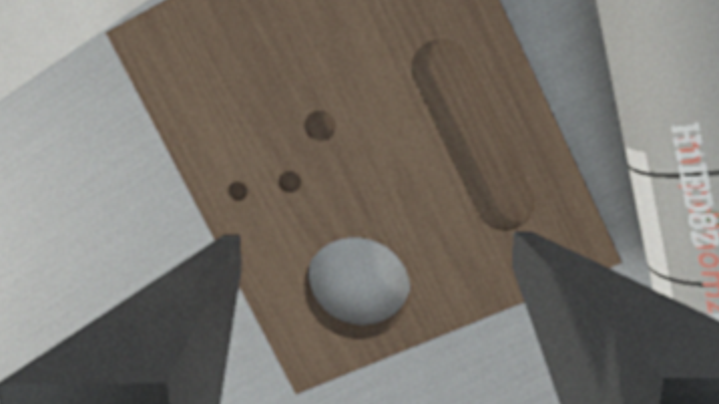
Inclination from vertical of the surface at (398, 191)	90 deg
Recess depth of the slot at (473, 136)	3 mm
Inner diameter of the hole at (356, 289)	42 mm
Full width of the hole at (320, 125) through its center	12 mm
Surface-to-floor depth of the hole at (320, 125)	4 mm
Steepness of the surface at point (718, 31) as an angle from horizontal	3 deg
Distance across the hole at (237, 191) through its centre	8 mm
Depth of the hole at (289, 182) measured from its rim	4 mm
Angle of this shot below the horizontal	74 deg
